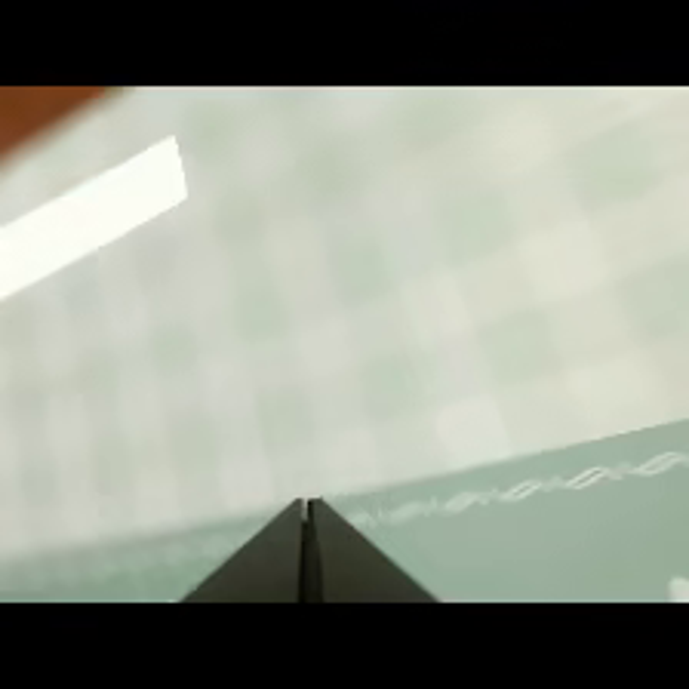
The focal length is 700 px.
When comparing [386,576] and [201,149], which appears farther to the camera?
[201,149]

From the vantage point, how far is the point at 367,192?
45.9 cm

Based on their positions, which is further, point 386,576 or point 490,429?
point 490,429

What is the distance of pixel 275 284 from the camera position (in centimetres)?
48.7

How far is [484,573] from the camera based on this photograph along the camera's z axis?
1.300 feet

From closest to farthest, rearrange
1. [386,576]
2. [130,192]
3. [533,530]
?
[386,576] → [533,530] → [130,192]

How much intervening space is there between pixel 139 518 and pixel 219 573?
401 mm

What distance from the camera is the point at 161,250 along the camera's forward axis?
1.772ft

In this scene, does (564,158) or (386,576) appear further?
(564,158)

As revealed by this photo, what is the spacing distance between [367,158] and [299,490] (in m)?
0.222

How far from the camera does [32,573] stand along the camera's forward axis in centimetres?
57.0

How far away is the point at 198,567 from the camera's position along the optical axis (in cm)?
49.6

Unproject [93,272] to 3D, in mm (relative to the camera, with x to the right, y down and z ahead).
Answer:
(-166, -90, 571)

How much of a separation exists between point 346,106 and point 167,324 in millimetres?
201

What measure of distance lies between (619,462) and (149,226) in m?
0.374

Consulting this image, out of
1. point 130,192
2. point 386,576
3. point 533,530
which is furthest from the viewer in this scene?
point 130,192

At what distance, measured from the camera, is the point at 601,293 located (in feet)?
1.248

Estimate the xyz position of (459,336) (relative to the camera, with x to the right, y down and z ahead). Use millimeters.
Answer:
(95, -27, 418)

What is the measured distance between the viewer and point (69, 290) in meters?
0.583

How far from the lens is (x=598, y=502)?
368 mm

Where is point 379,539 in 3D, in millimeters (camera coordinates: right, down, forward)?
(49, 96, 429)

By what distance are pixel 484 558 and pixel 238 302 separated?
238mm

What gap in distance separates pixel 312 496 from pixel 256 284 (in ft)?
0.501
